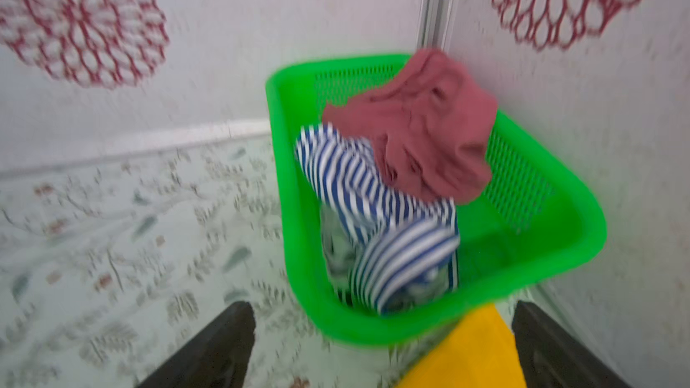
**Question:** Of left or right, which half of the picture contains the part of the yellow cloth at [464, 370]?
**Answer:** right

**Question:** From which side should air be blown at the yellow cloth at [464, 370] to move it away from the photo's middle, right or left?
**Answer:** left

